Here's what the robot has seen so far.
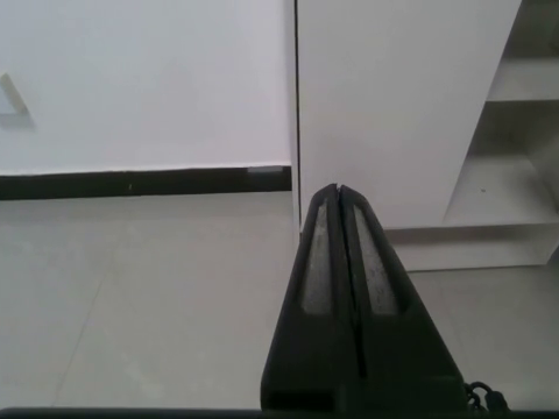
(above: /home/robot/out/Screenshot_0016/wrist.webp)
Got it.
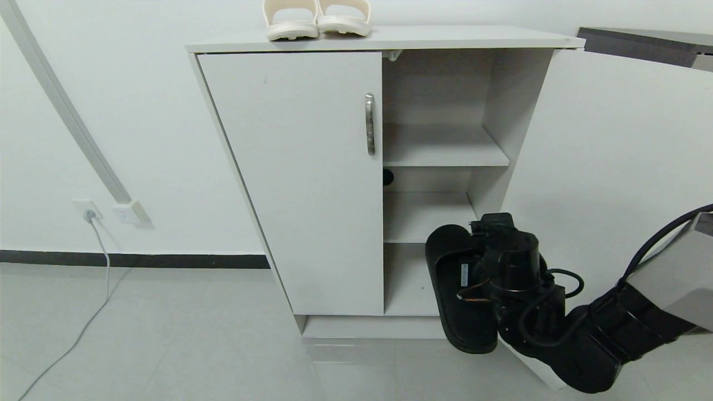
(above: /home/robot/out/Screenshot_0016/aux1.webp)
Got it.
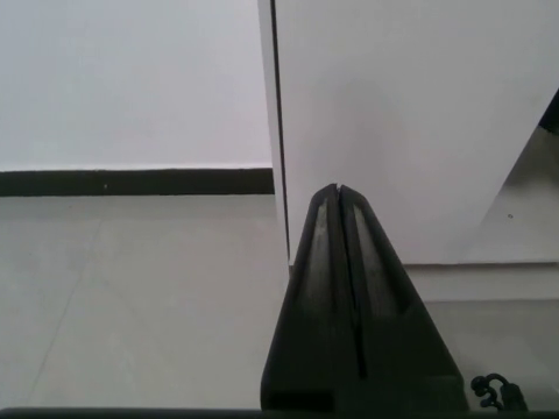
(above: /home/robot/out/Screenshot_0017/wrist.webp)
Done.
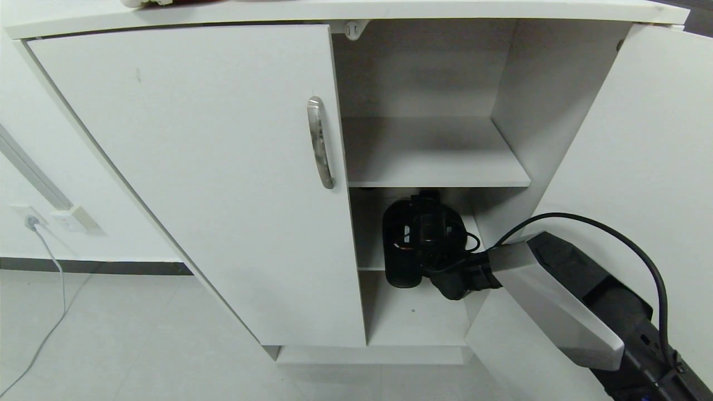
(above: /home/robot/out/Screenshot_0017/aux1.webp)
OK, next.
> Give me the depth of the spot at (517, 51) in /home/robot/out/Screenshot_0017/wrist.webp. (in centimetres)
24cm
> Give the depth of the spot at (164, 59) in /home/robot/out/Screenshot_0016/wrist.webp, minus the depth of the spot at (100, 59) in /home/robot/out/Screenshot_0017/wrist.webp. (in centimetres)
9cm
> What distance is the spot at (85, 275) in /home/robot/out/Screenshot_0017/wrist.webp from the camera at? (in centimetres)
57cm
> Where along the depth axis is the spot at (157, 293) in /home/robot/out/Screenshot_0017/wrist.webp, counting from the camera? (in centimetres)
54cm
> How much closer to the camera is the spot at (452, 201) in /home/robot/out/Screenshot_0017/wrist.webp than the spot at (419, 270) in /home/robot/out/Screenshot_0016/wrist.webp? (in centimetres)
26cm
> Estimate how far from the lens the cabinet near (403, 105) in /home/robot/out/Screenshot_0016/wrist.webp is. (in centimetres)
39cm
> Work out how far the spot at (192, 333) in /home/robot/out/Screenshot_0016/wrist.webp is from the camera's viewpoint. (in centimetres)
54cm
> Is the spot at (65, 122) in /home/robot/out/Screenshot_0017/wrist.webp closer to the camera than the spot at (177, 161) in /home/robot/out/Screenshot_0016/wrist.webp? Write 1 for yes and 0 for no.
1
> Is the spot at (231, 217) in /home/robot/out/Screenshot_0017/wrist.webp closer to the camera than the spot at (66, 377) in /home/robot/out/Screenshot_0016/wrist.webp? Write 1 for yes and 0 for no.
0
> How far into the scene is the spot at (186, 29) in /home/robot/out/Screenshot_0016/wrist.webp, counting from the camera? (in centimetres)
56cm
